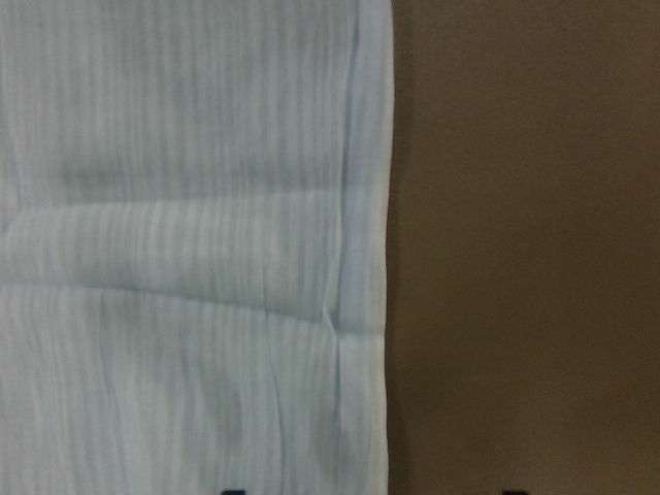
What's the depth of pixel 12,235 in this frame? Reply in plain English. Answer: Its depth is about 16.1 cm.
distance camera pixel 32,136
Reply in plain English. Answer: Roughly 15.6 cm.
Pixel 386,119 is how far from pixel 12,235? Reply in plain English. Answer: Roughly 13.0 cm in a straight line.
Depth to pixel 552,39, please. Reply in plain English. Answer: 14.3 cm or so.
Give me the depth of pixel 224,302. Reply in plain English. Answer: It's roughly 15.8 cm from the lens.
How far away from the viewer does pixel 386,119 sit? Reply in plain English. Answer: Estimated at 14.6 cm.
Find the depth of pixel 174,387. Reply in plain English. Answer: It's about 16.3 cm away.
